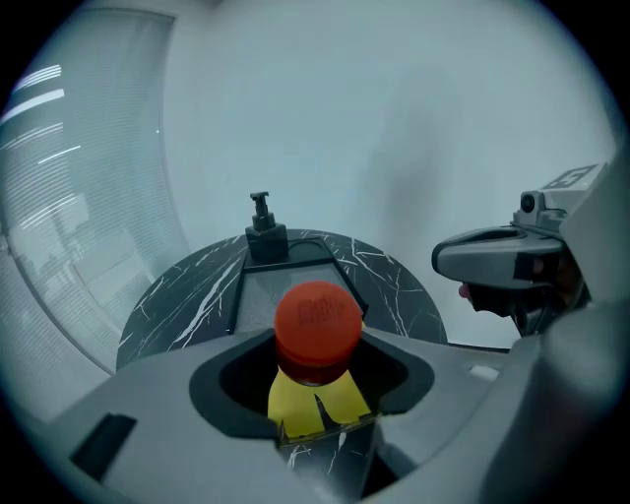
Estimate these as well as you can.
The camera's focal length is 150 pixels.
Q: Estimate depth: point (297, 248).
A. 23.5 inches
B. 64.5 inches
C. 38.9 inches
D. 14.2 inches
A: D.
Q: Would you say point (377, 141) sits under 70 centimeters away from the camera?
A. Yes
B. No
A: A.
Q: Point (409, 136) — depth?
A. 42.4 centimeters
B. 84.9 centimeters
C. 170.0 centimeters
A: A.
